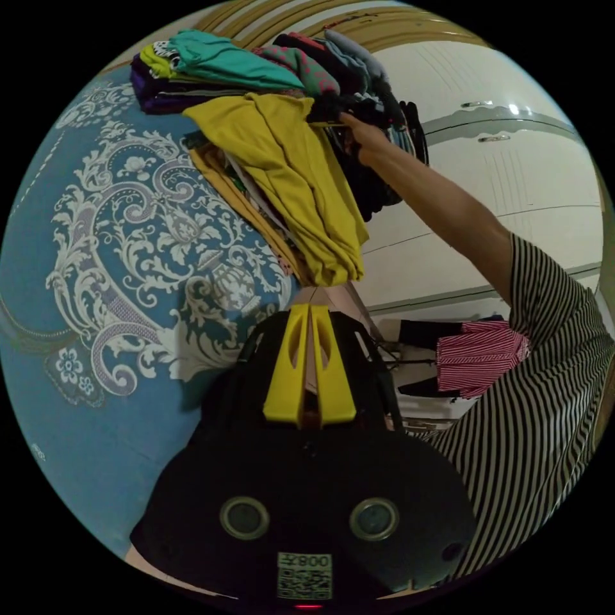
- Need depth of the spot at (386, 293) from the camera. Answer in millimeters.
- 2187 millimeters.
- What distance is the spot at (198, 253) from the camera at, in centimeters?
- 28.5 centimeters.
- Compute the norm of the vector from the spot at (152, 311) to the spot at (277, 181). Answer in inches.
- About 12.9 inches.
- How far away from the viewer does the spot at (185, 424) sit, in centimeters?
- Roughly 23.0 centimeters.
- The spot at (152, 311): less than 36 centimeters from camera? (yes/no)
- Yes
